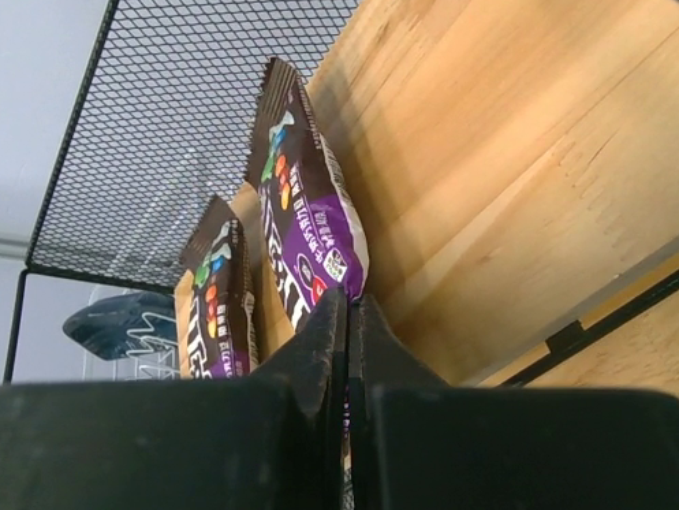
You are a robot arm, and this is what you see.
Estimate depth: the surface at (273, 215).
It's about 0.189 m away.
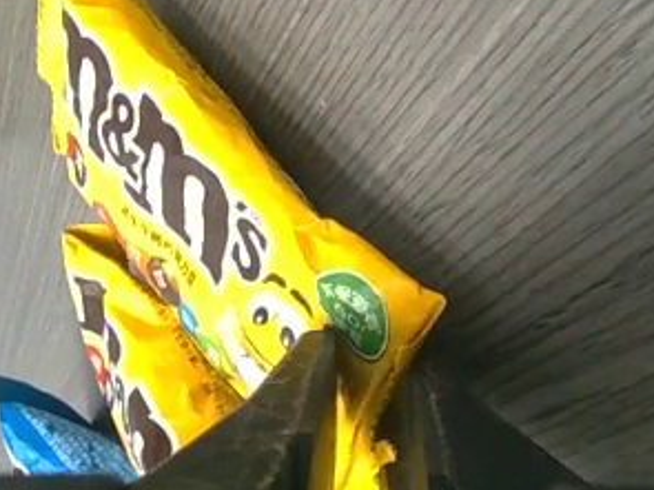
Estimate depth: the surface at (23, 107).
It's about 0.283 m away.
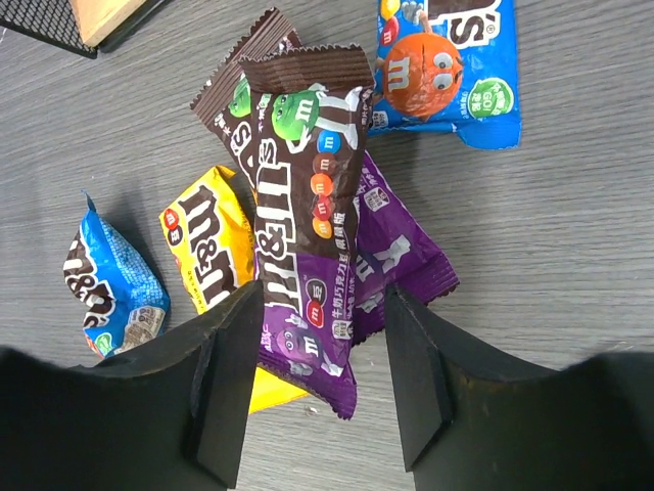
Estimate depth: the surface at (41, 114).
It's about 0.294 m away.
